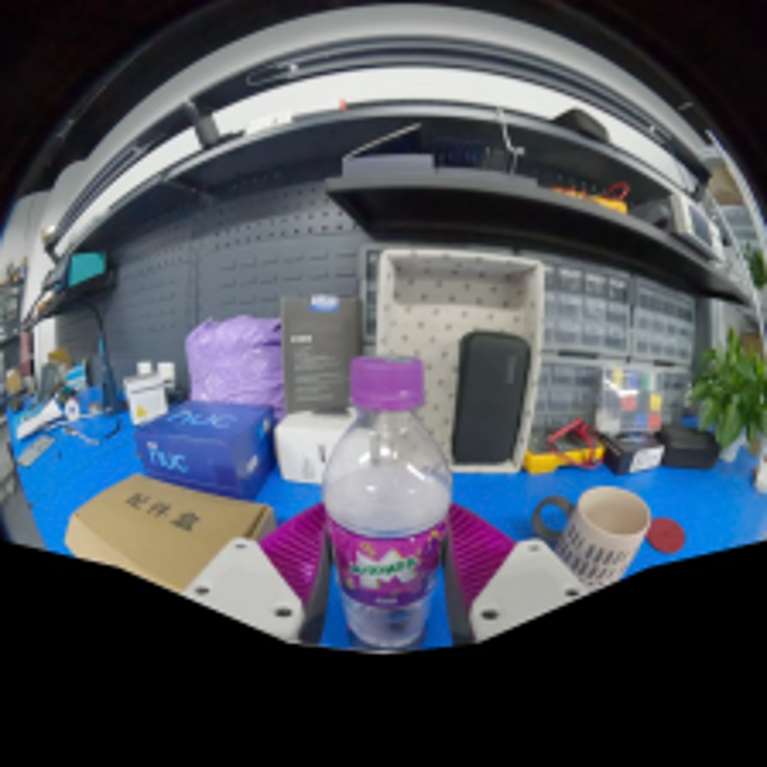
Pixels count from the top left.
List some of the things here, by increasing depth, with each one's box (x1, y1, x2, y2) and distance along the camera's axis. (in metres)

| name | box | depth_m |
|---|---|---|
| beige mug | [531, 486, 651, 589] | 0.236 |
| blue box | [134, 401, 274, 500] | 0.327 |
| white box | [274, 411, 353, 483] | 0.424 |
| black power bank | [452, 332, 531, 466] | 0.427 |
| gray box | [281, 294, 363, 414] | 0.477 |
| white fabric storage bin | [377, 250, 544, 473] | 0.487 |
| purple plastic bag | [185, 315, 284, 421] | 0.491 |
| white box | [123, 373, 168, 425] | 0.608 |

